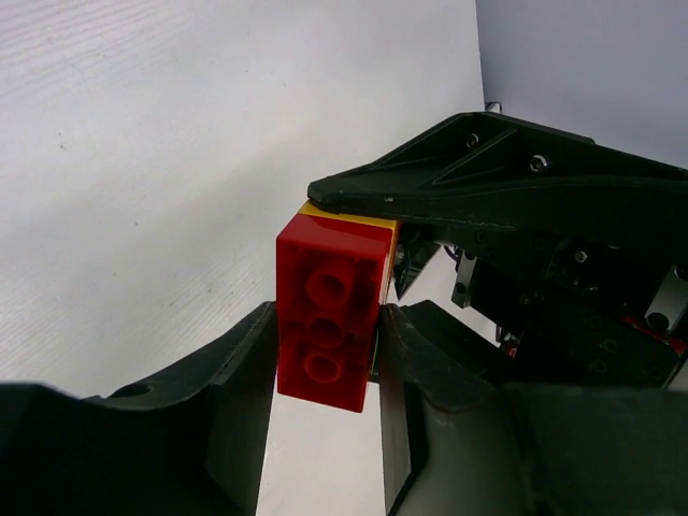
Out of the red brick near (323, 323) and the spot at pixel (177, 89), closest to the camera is the red brick near (323, 323).
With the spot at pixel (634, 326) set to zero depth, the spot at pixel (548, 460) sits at -4.4 in.
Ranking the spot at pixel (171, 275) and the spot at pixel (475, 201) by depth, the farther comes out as the spot at pixel (171, 275).
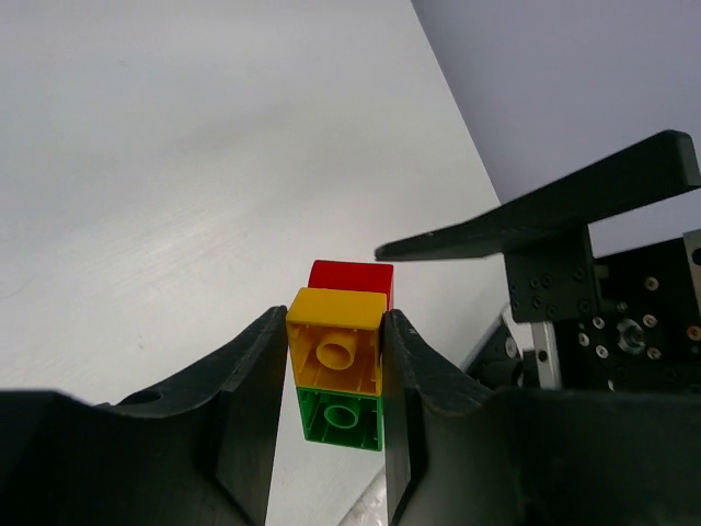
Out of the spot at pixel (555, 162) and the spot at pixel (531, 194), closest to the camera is the spot at pixel (531, 194).
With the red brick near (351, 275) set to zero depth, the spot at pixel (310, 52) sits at 13.7 in.
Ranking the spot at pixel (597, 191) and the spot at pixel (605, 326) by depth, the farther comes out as the spot at pixel (605, 326).
